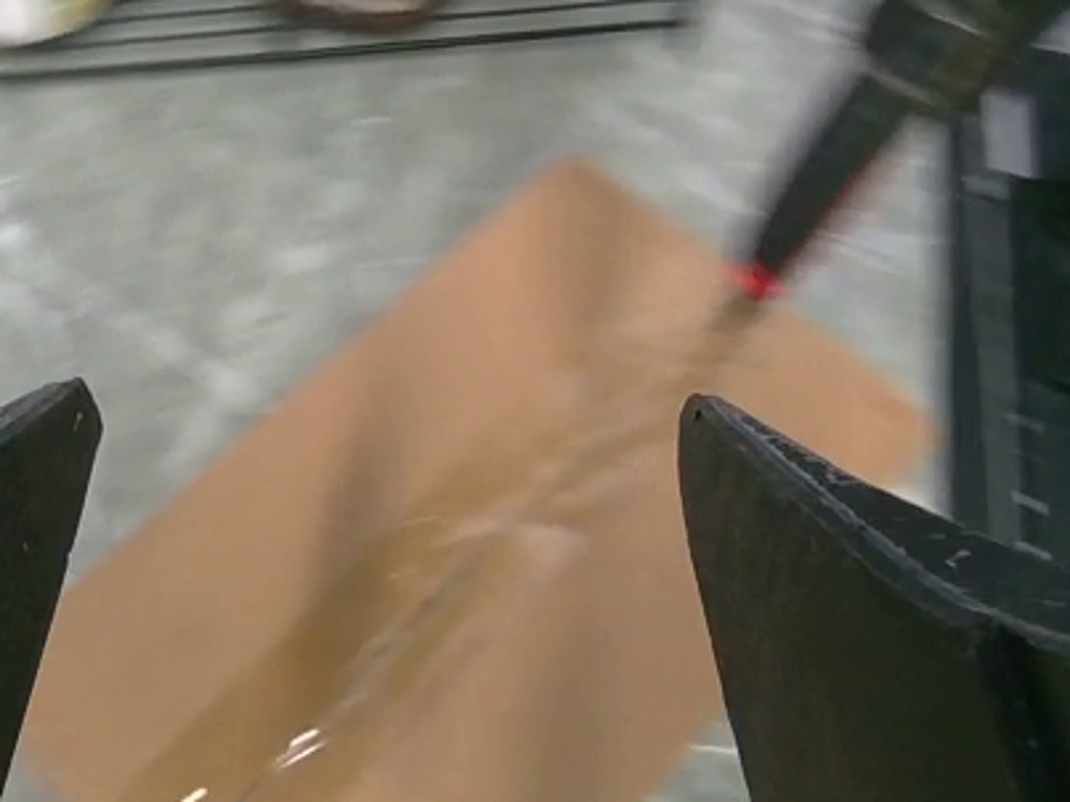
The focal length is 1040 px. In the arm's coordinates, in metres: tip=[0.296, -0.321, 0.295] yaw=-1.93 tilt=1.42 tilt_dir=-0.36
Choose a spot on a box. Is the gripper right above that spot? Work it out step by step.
Box: pixel (386, 678)
Where the gripper would land: (401, 665)
Gap right in the image ≈ -0.004 m
Gap up in the image ≈ -0.004 m
Image right, in the arm's axes = (cos(yaw), sin(yaw)) = (cos(-1.93), sin(-1.93)) = (-0.352, -0.936)
Image up, in the arm's axes = (-sin(yaw), cos(yaw)) = (0.936, -0.352)
Move = gap right × image right + gap up × image up = -0.004 × (-0.352, -0.936) + (-0.004) × (0.936, -0.352) = (-0.002, 0.005) m
New position = tip + move = (0.296, -0.321) + (-0.002, 0.005) = (0.294, -0.316) m
Distance to move = √((-0.002)² + 0.005²) = 0.005 m
Lined up (within 0.02 m)? 0.005 < 0.02, so yes
